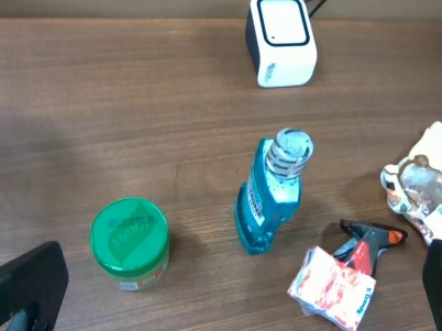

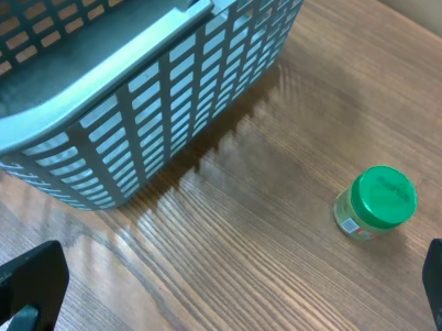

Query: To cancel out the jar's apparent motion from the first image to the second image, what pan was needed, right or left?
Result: right
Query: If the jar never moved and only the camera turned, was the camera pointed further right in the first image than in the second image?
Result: yes
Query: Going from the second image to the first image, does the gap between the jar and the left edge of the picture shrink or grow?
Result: shrink
